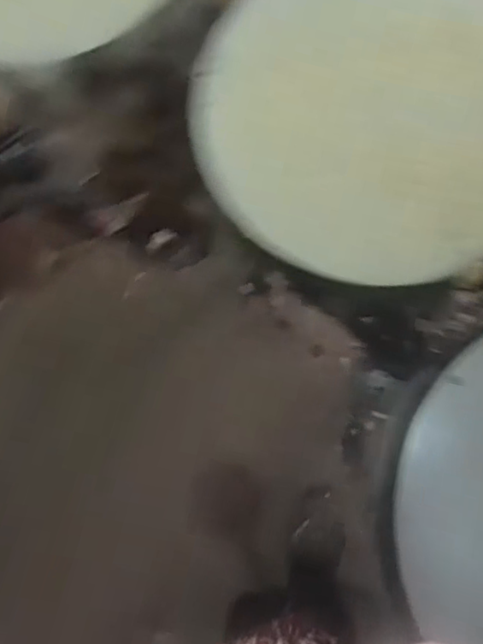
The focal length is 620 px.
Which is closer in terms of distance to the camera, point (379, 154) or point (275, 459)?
point (379, 154)

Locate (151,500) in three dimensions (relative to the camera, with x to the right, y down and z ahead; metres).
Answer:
(-0.186, 0.375, 1.461)

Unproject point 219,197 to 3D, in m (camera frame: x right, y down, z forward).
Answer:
(-0.022, -0.131, 0.645)

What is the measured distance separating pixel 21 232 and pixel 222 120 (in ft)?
3.21

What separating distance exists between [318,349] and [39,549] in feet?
2.34

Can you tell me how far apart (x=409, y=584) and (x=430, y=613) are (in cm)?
2.7

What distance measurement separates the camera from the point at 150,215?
4.699 feet

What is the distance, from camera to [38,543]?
145.4 centimetres

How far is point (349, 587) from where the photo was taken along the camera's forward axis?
1.35 meters

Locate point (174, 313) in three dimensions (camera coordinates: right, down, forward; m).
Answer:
(-0.148, -0.026, 1.479)

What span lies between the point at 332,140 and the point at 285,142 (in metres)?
0.05

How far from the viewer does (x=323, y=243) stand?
0.64 meters

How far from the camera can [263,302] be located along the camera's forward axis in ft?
4.72

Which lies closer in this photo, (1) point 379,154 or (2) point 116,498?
(1) point 379,154

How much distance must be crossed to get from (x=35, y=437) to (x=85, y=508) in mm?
191

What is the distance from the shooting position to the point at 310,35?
613 millimetres

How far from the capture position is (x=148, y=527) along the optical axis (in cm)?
145.0

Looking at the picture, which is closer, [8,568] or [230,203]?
[230,203]

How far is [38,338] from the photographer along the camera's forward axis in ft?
4.96

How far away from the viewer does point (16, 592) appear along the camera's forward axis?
142.6cm

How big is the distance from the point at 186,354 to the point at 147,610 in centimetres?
51.7
